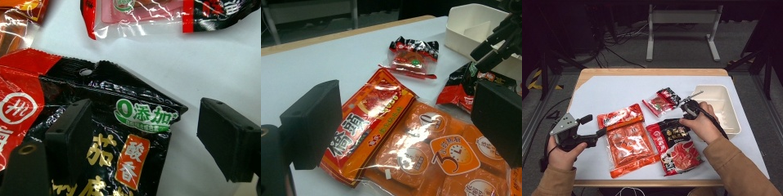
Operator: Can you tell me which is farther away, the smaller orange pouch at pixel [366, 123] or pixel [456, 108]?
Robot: Pixel [456, 108]
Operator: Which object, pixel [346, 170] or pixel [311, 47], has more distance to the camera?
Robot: Pixel [311, 47]
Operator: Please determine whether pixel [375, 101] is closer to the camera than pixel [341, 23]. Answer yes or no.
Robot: Yes
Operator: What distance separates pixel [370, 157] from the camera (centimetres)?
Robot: Roughly 20.6 cm
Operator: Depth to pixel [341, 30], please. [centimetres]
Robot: Roughly 203.4 cm
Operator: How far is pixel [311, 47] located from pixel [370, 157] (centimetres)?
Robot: Roughly 31.8 cm
